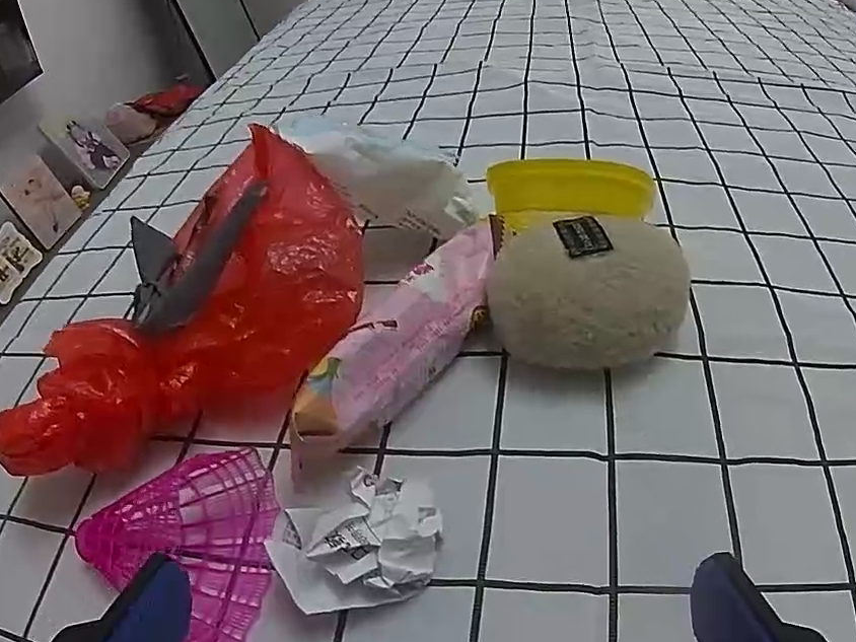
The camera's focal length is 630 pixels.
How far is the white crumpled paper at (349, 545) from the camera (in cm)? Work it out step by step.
Real size ≈ 4.9 cm
Edges: (274, 572), (440, 514)
Size in the image = √((440 - 274)² + (572 - 514)²) = 176 px
Depth = focal length · real size / size in the image = 630 · 4.9 / 176 = 17.5 cm
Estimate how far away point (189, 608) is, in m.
0.11
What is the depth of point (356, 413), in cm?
19.4
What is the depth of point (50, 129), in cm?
118.1
